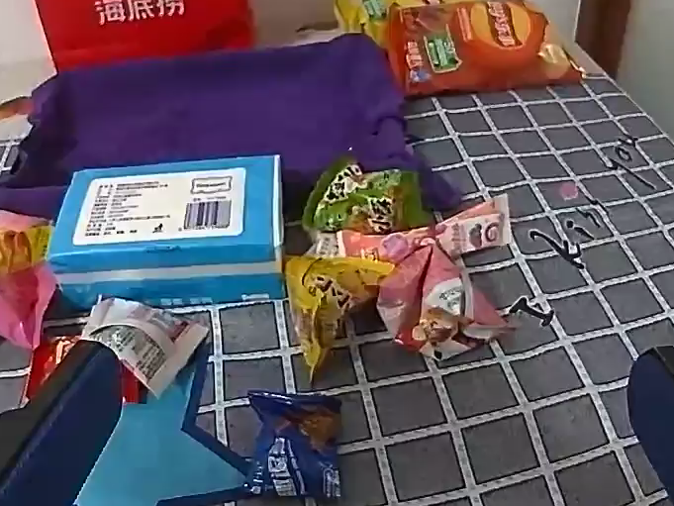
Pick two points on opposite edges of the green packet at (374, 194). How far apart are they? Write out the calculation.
Real size ≈ 7.6 cm
Opposite edges: (311, 193), (421, 195)
Size in the image = √((421 − 311)² + (195 − 193)²) = 110 px
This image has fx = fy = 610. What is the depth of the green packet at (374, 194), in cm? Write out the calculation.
Depth = focal length × real size / size in the image = 610 × 7.6 / 110 = 42.1 cm
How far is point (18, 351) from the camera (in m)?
0.350
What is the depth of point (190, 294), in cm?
38.3
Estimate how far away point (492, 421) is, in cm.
32.0
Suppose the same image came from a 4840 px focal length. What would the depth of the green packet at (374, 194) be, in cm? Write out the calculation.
Depth = focal length × real size / size in the image = 4840 × 7.6 / 110 = 334.4 cm
